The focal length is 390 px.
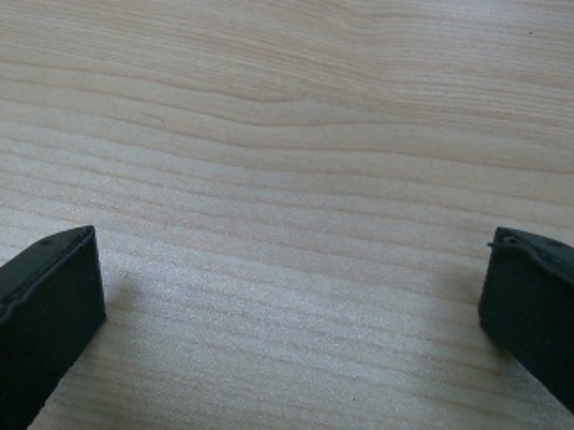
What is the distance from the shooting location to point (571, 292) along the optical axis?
0.07 metres

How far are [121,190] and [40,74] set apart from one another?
0.06 m

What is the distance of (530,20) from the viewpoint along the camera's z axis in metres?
0.15

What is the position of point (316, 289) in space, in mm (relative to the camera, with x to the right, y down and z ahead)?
(7, 19, 100)

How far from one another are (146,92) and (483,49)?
4.61 inches

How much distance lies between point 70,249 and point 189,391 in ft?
0.14

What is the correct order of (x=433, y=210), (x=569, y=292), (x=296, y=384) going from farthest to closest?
(x=433, y=210) > (x=296, y=384) > (x=569, y=292)

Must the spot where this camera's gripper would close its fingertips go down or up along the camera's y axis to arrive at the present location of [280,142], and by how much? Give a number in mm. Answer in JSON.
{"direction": "up", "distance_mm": 28}

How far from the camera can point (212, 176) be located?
112 millimetres

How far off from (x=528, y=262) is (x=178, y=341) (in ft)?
0.25

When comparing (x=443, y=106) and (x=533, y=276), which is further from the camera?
(x=443, y=106)

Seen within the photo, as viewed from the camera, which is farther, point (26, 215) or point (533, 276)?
point (26, 215)

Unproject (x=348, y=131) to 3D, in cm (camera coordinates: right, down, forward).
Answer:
(1.9, -2.6, 12.2)

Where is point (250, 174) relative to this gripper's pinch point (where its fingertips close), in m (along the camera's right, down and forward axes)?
(-0.011, -0.018, 0.000)

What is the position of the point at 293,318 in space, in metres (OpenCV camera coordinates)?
(0.001, 0.025, 0.096)

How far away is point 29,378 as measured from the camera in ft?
0.19

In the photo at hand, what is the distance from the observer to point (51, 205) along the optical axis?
10.5cm

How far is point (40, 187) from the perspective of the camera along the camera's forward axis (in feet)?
0.35

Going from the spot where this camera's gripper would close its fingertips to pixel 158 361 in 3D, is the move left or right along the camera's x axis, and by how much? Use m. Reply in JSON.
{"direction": "left", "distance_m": 0.030}

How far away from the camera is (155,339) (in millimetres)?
91

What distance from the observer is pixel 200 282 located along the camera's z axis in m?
0.10

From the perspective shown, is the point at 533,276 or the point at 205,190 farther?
the point at 205,190

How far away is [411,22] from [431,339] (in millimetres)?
112

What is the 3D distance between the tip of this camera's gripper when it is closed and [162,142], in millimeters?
47

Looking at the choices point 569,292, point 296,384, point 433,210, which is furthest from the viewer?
point 433,210

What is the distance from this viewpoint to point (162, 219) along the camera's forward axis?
10.5 cm

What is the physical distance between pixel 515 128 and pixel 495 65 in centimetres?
2.7
